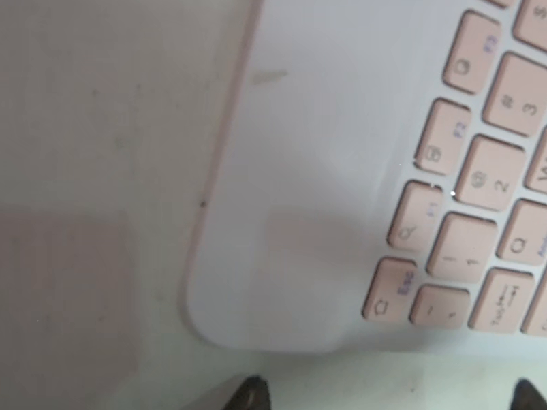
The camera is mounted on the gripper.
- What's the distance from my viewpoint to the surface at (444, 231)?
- Approximately 0.097 metres
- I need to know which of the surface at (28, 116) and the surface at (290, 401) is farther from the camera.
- The surface at (290, 401)
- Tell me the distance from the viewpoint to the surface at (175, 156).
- Approximately 0.083 metres
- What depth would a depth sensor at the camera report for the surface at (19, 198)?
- Approximately 0.083 metres
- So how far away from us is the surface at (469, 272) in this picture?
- Approximately 0.102 metres
